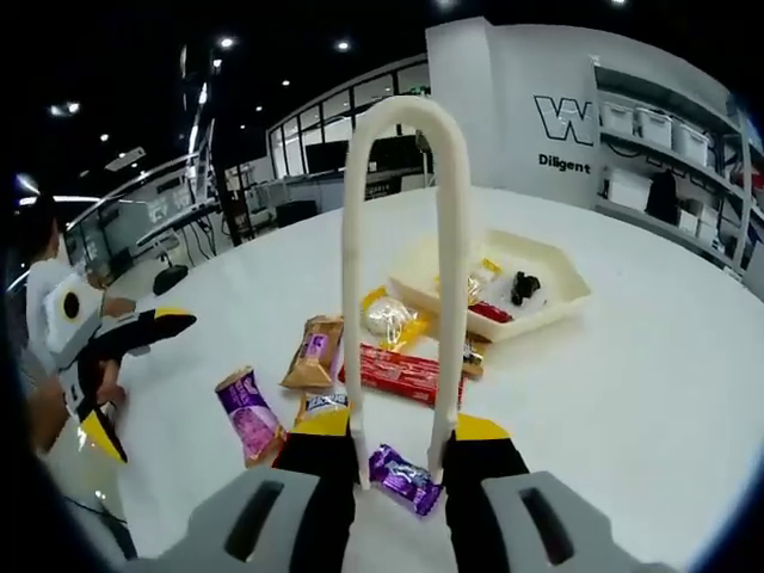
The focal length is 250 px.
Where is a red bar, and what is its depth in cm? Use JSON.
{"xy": [400, 374], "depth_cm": 16.1}
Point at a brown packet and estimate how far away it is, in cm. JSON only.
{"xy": [310, 352], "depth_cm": 18.1}
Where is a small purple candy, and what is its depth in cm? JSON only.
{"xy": [406, 479], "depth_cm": 10.4}
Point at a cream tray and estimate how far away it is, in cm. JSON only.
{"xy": [561, 278], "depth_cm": 24.2}
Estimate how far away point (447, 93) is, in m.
1.848
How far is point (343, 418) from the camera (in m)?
0.092
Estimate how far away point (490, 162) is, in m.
2.034
